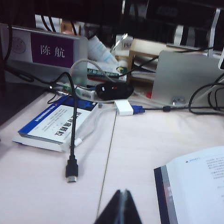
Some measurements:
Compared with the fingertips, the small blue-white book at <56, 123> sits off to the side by 0.174m left.
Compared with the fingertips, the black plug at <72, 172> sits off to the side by 0.110m left.
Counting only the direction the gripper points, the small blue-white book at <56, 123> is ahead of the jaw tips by 0.307m.
